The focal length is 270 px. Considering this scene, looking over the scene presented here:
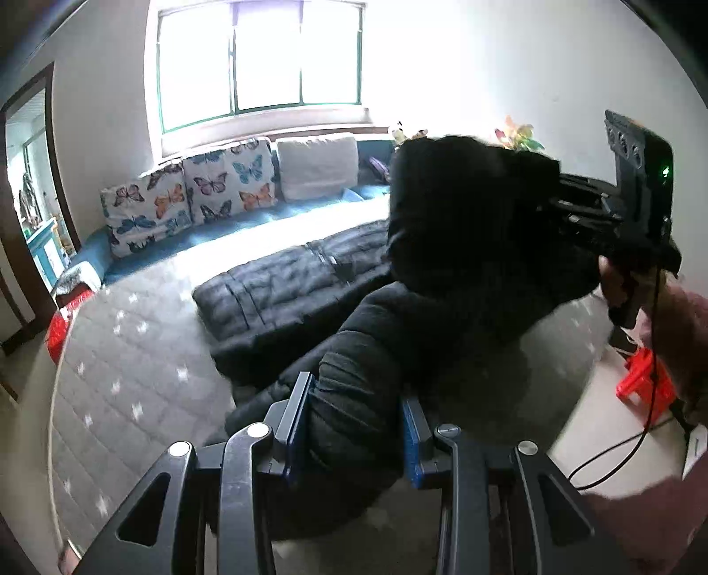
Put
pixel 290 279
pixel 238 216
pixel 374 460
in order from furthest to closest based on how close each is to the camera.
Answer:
pixel 238 216 → pixel 290 279 → pixel 374 460

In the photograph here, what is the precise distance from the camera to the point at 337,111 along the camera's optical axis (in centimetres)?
265.6

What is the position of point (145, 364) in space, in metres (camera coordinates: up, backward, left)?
(-0.112, -0.387, 0.386)

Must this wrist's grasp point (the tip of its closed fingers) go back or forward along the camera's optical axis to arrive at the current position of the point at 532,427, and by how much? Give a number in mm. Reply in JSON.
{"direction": "forward", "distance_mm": 167}

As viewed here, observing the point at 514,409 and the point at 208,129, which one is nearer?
the point at 514,409

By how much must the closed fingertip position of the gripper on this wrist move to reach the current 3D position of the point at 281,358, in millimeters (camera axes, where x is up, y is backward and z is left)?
(-41, -228, 99)

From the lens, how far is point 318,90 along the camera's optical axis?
2.480 meters

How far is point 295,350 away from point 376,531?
257 mm

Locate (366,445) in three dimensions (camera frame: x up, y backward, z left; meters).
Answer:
(-0.058, -0.102, -0.005)

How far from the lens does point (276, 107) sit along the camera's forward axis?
7.722ft

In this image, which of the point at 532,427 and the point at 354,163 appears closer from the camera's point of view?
the point at 532,427

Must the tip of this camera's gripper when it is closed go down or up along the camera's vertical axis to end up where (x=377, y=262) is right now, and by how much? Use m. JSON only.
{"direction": "up", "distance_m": 0.116}

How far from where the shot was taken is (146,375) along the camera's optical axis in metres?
0.370

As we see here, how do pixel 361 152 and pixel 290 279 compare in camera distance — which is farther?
pixel 361 152

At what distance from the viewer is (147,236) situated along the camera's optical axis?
4.825 feet

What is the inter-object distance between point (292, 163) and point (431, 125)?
136.5 cm

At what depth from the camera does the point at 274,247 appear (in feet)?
2.237

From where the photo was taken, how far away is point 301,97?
7.945 feet

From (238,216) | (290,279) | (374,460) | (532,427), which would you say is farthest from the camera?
(238,216)

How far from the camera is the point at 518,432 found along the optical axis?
0.295 m

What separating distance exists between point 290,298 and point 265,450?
14.79 inches

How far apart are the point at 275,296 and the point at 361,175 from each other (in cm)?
230.2

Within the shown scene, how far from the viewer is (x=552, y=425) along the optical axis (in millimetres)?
294

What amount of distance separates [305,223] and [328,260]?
0.335 meters

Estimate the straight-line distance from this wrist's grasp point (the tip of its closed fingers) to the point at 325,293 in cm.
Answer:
32.2

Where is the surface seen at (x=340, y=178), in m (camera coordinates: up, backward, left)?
(1.066, -2.143, 0.123)

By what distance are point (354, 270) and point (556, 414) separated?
1.415 feet
